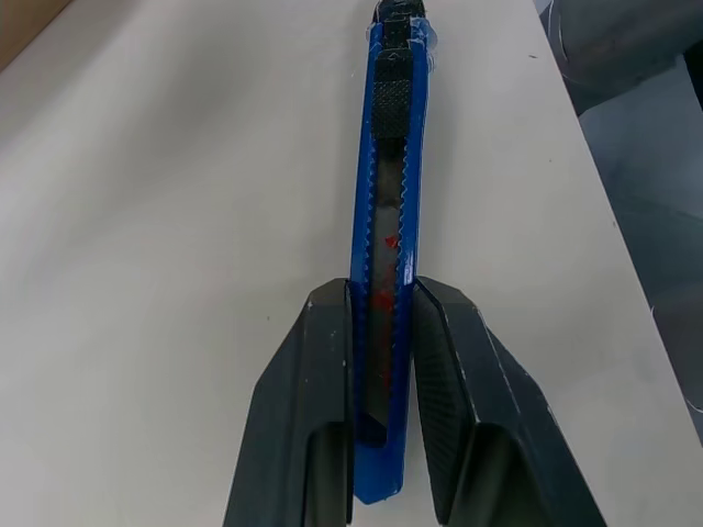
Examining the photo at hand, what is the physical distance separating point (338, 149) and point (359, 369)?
60 millimetres

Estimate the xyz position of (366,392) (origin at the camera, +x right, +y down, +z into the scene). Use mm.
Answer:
(3, 27, 91)

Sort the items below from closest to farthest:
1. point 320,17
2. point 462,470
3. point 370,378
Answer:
point 462,470 < point 370,378 < point 320,17

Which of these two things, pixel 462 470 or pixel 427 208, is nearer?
pixel 462 470

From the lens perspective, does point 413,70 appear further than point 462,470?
Yes

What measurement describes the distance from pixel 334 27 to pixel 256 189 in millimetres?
54

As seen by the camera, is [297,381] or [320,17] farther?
[320,17]

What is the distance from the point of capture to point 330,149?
118mm

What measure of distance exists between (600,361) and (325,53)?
11.0 cm

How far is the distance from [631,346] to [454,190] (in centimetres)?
5.4

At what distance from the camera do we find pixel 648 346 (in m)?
0.095

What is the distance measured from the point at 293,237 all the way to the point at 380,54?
0.050 metres

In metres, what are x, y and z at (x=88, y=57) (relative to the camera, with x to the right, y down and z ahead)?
(-0.092, -0.073, 0.150)

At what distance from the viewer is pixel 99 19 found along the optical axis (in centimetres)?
14.8

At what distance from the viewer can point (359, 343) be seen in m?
0.092

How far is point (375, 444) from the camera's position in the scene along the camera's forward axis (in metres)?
0.090

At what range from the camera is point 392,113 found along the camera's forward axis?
3.96 inches

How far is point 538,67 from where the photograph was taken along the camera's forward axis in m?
0.112

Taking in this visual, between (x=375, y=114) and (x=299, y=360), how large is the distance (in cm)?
6.2

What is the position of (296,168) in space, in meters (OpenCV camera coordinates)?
(-0.015, -0.027, 0.120)

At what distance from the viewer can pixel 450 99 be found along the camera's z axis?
114mm

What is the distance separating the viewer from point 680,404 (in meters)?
0.091

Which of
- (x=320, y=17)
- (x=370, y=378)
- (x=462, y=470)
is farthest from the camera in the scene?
(x=320, y=17)
